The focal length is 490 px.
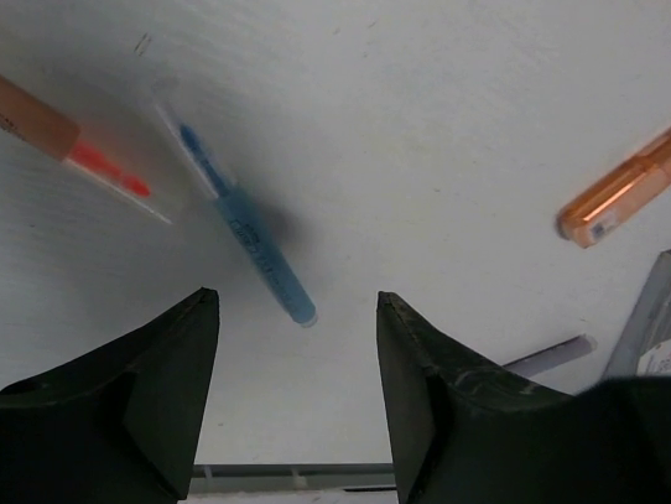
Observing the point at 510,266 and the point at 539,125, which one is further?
the point at 510,266

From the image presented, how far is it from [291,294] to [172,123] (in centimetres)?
8.5

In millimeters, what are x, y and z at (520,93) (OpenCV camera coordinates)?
(71, -61, 189)

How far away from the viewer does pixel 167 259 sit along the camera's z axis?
178mm

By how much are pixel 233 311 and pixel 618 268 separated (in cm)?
22.9

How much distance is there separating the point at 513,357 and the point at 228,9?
10.56 inches

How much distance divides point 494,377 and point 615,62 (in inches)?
6.77

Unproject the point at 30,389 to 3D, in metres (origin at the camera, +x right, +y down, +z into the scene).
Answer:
(-0.046, 0.021, 0.071)

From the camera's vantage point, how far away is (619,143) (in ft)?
0.742

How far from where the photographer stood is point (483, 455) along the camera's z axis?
5.6 cm

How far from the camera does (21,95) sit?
0.125m

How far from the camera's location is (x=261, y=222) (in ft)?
0.592

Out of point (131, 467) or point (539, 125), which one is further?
point (539, 125)

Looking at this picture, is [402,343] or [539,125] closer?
[402,343]

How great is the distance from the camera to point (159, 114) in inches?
5.68

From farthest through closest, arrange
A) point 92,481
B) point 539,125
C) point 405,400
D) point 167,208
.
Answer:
point 539,125 > point 167,208 > point 405,400 > point 92,481

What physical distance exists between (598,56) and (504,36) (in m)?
0.048

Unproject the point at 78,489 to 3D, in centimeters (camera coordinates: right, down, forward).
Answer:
(-3.5, 3.2, 6.4)

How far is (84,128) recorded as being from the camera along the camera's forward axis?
13.9 centimetres

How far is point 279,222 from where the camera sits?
18.6 cm

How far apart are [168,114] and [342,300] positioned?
0.116 m

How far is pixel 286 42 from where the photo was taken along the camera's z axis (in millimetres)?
146

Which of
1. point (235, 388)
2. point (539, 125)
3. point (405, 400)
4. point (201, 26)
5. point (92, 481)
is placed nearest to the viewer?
point (92, 481)
